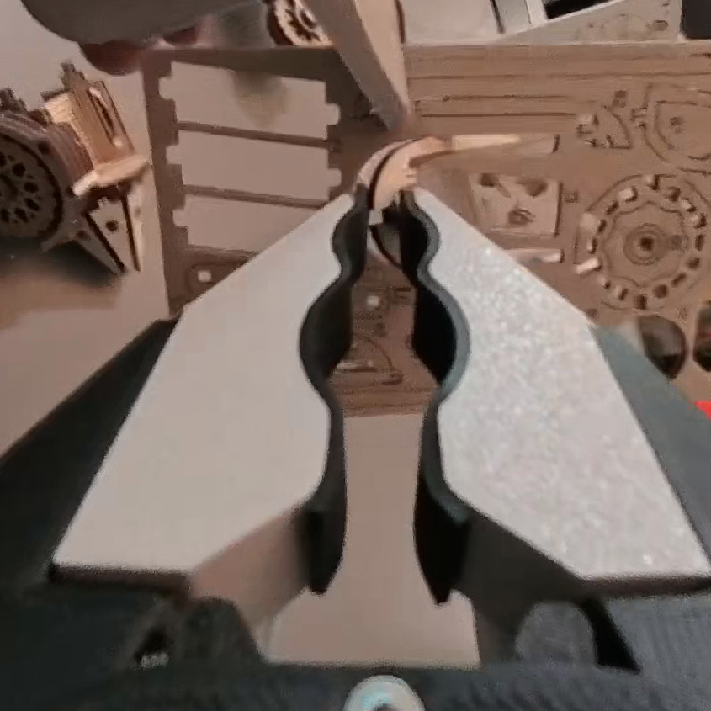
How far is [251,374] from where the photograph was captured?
0.289ft

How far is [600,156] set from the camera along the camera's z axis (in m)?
0.15

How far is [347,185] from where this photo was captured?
152mm

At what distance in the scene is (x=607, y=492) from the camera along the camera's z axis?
0.07 m

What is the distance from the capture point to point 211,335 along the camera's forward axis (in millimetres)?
94

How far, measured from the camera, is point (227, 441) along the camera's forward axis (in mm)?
80

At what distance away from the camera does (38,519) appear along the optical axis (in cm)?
7.3

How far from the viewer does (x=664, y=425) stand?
0.08 metres

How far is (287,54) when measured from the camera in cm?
13.9
